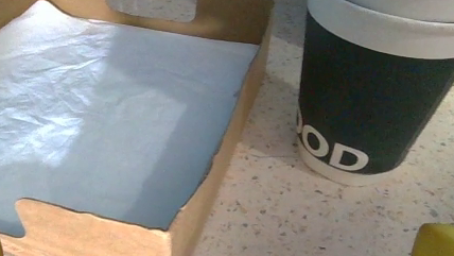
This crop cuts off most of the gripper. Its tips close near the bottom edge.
To reach the paper cup seen at (379, 70), the hand has to go right.
In the pointing direction, the distance still to close between the jaws and the paper cup seen at (379, 70) is 3.8 in.
